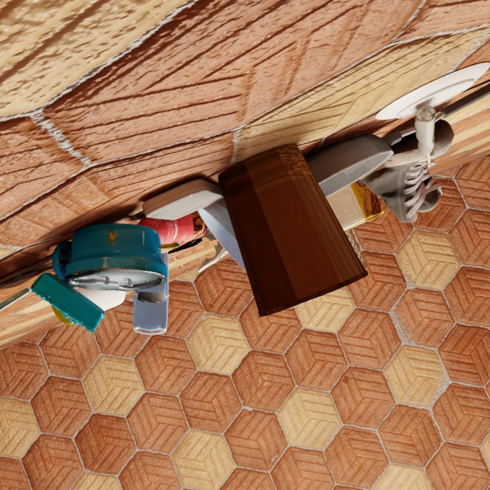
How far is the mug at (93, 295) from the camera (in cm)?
112.8
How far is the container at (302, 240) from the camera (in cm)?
76.6
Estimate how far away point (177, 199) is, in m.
0.762
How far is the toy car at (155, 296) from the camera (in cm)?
108.1
